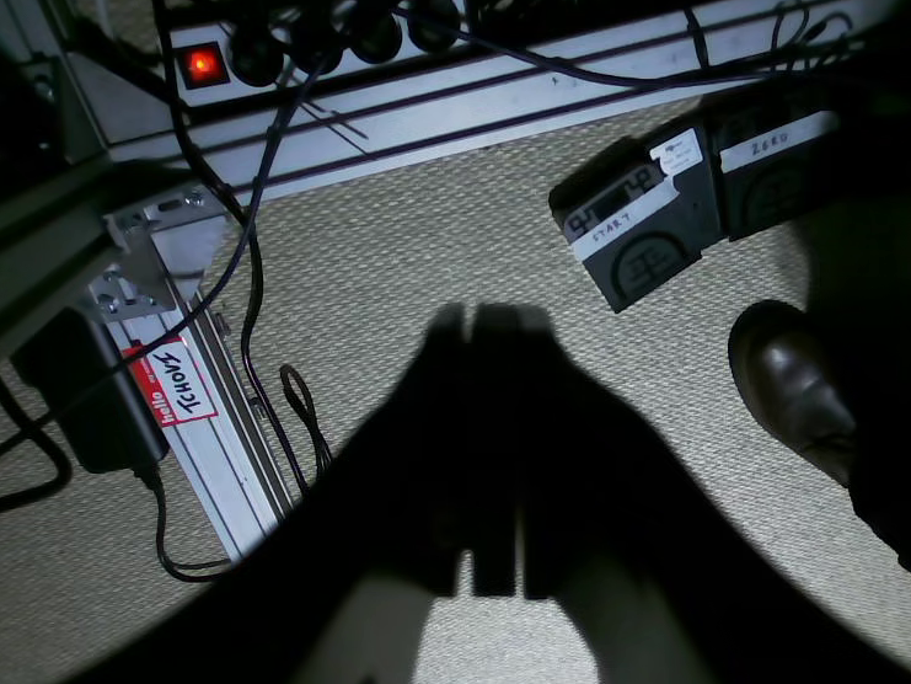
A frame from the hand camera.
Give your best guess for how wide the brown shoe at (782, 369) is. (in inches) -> I'd put it at 3.2 in.
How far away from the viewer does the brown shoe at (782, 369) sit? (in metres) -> Close to 0.655 m.
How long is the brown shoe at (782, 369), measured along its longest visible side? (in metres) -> Maybe 0.197 m.
